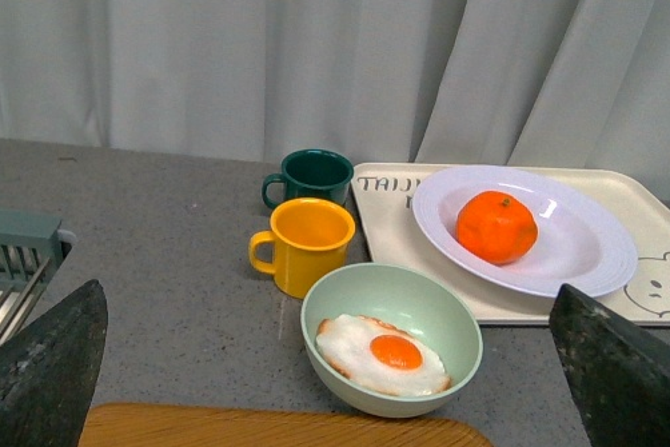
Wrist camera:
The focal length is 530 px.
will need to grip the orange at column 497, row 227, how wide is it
3.0 inches.

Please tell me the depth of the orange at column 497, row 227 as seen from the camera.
20.5 inches.

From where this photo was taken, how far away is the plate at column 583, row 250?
22.6 inches.

